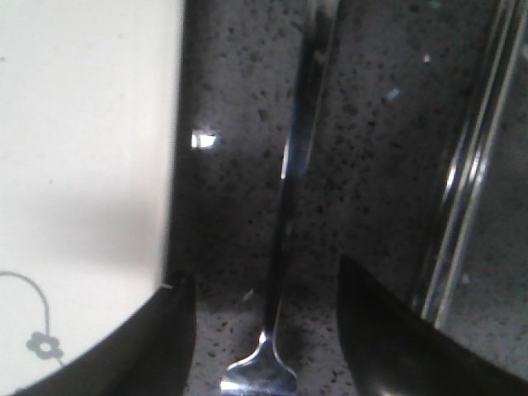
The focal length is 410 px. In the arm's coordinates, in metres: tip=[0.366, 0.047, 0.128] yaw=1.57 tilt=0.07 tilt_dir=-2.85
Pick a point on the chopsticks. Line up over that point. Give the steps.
Chopsticks: pixel (466, 182)
Spot straight below the gripper: (272, 274)
Gap right in the picture ≈ 0.058 m
Gap up in the picture ≈ 0.030 m
Picture right, in the arm's axes = (cos(yaw), sin(yaw)) = (cos(1.57), sin(1.57)) = (0.001, 1.000)
Picture up, in the arm's axes = (-sin(yaw), cos(yaw)) = (-1.000, 0.001)
Move = gap right × picture right + gap up × picture up = 0.058 × (0.001, 1.000) + 0.030 × (-1.000, 0.001) = (-0.030, 0.058) m
New position = tip + move = (0.366, 0.047) + (-0.030, 0.058) = (0.336, 0.105) m
Length of the move = √((-0.030)² + 0.058²) = 0.065 m
Already lined up (within 0.02 m)? 0.065 ≥ 0.02, so no
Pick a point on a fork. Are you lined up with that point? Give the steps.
Fork: pixel (289, 207)
Spot straight below the gripper: (272, 274)
Gap right in the picture ≈ 0.006 m
Gap up in the picture ≈ 0.023 m
Picture right, in the arm's axes = (cos(yaw), sin(yaw)) = (cos(1.57), sin(1.57)) = (0.001, 1.000)
Picture up, in the arm's axes = (-sin(yaw), cos(yaw)) = (-1.000, 0.001)
Move = gap right × picture right + gap up × picture up = 0.006 × (0.001, 1.000) + 0.023 × (-1.000, 0.001) = (-0.023, 0.006) m
New position = tip + move = (0.366, 0.047) + (-0.023, 0.006) = (0.343, 0.053) m
Length of the move = √((-0.023)² + 0.006²) = 0.024 m
Lined up (within 0.02 m)? 0.024 ≥ 0.02, so no
